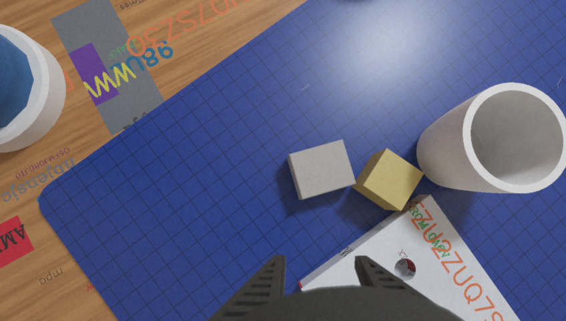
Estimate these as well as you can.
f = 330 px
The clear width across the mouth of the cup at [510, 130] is 5.5 cm.
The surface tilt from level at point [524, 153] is 86 degrees.
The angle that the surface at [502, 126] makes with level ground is 85 degrees.
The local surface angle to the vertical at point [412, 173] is 90 degrees.
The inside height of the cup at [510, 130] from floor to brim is 6.4 cm.
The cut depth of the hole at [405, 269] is 1.3 cm.
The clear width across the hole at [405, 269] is 1.5 cm.
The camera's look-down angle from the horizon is 83 degrees.
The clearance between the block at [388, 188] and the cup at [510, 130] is 1.0 cm.
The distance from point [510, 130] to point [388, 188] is 9.3 cm.
